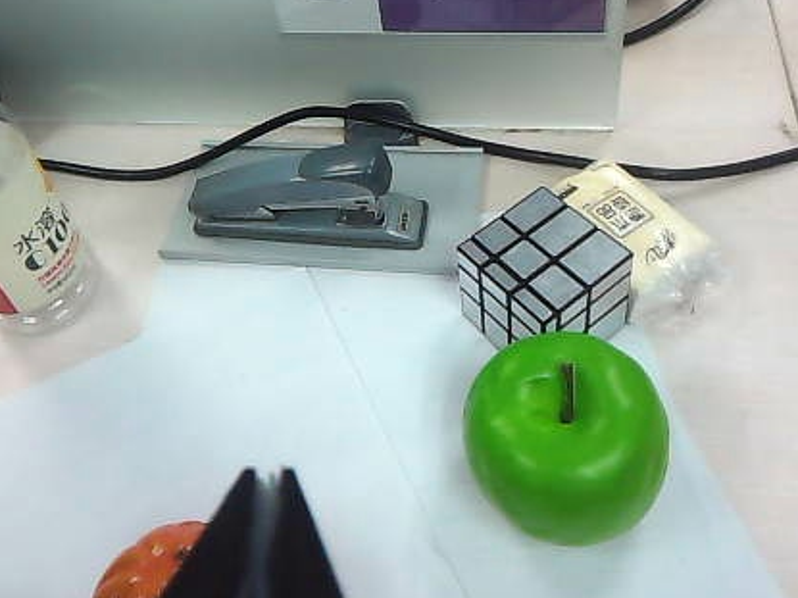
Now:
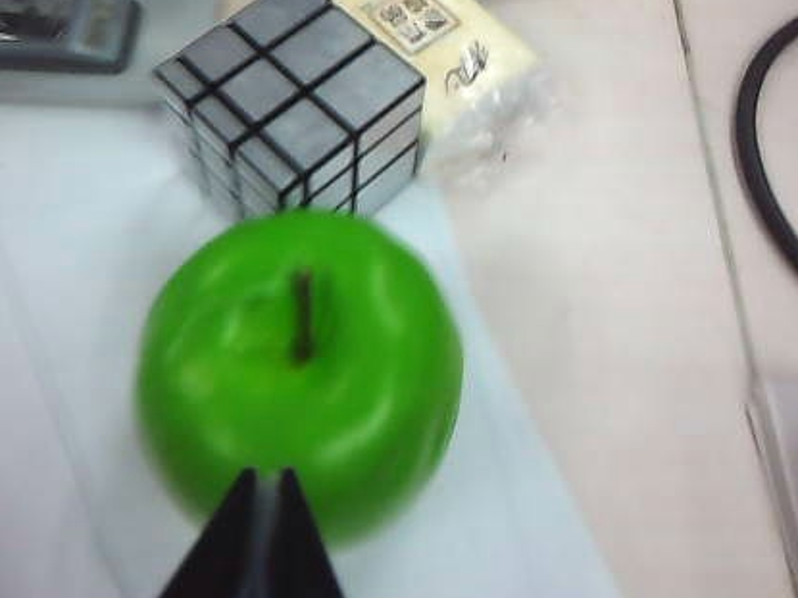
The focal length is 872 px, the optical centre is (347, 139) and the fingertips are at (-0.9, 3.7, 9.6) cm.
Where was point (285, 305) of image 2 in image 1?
[557, 382]
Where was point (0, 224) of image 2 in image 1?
[351, 345]
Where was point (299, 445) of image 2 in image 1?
[570, 464]
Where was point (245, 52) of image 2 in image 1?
[513, 236]
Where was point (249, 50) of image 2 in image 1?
[515, 235]
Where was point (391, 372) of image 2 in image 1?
[624, 427]
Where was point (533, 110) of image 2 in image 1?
[711, 277]
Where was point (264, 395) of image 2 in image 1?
[547, 435]
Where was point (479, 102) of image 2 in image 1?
[671, 270]
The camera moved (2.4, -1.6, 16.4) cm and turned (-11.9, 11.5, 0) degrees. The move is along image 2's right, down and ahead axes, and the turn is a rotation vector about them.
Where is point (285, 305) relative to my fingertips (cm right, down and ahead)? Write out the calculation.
In image 1: (557, 382)
Lens distortion: small
Without the rotation = (557, 382) rotated by (11.9, -11.5, 0) degrees = (373, 191)
Shift in y = 191 - 305 = -114 px
Pixels from centre = 191 - 139 = 52 px
Depth = (focal length * move down - pixels from centre * move ahead) / shift = (872 * (-1.6) - 52 * 16.4) / (-114) = (-1395.2 - 852.8) / (-114) = -2248 / (-114) = 19.7 cm
Right of the camera = (x - centre x) * depth / focal length = (285 - 347) * 19.7 / 872 = -1.4 cm
Down from the camera = (y - centre y) * depth / focal length = (305 - 139) * 19.7 / 872 = 3.8 cm
Offset = (right, down, depth) - fingertips = (-1.4, 3.8, 19.7) - (-0.9, 3.7, 9.6) = (-0.5, 0.1, 10.1) cm
Between the fingers? no
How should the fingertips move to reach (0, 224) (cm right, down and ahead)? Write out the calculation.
In image 1: (351, 345)
Lens distortion: small
Without the rotation = (351, 345) rotated by (11.9, -11.5, 0) degrees = (175, 162)
Shift in x = 175 - 0 = 175 px
Pixels from centre = 175 - 347 = -172 px
Depth = (focal length * move right - pixels from centre * move ahead) / shift = (872 * 2.4 - (-172) * 16.4) / 175 = (2092.8 - (-2820.8)) / 175 = 4913.6 / 175 = 28.1 cm
Right of the camera = (x - centre x) * depth / focal length = (0 - 347) * 28.1 / 872 = -11.2 cm
Down from the camera = (y - centre y) * depth / focal length = (224 - 139) * 28.1 / 872 = 2.7 cm
Offset = (right, down, depth) - fingertips = (-11.2, 2.7, 28.1) - (-0.9, 3.7, 9.6) = (-10.3, -1.0, 18.5) cm
Between the fingers? no
